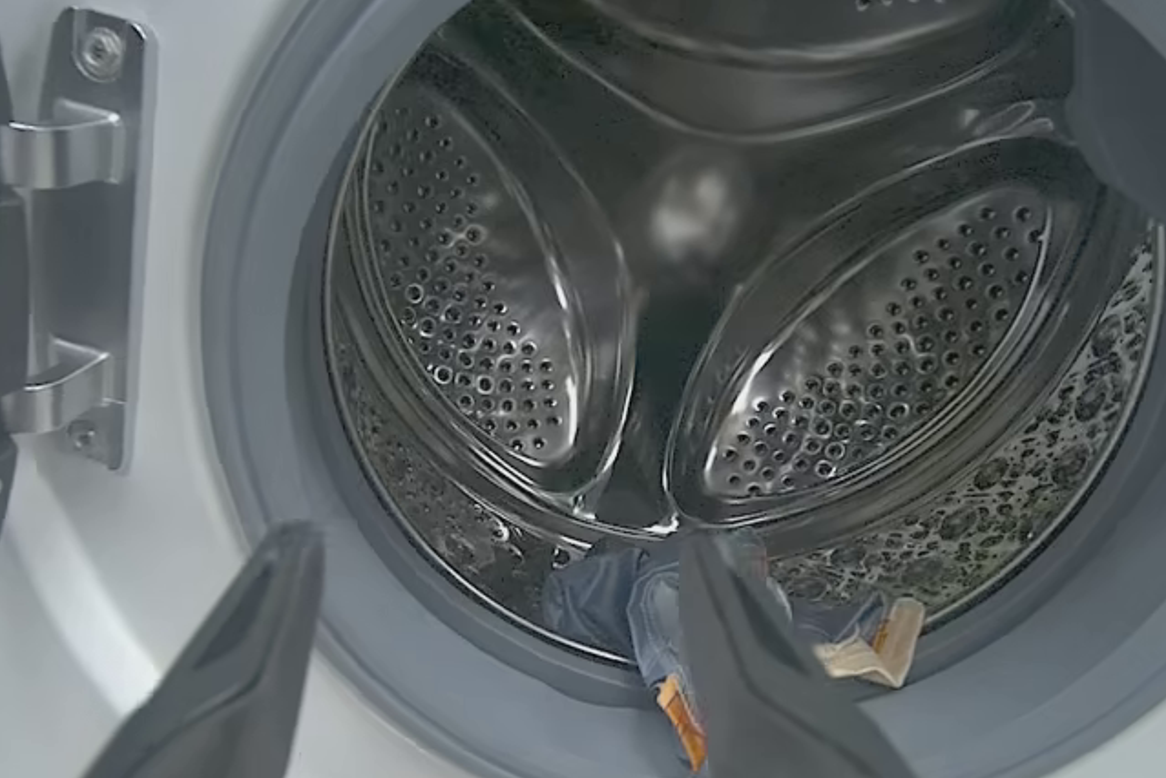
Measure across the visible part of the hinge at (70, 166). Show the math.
Actual size ~ 12.6 cm
Edge pixels: (50, 432), (82, 9)
Size in the image = sqrt((82 - 50)**2 + (432 - 9)**2) = 424 px
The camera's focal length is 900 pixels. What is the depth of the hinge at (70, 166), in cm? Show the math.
Depth = focal length * actual size / size in the image = 900 * 12.6 / 424 = 26.7 cm
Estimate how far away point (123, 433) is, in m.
0.306
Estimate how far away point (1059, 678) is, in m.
0.299
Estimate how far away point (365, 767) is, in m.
0.368
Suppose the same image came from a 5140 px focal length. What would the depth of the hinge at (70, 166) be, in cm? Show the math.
Depth = focal length * actual size / size in the image = 5140 * 12.6 / 424 = 152.7 cm
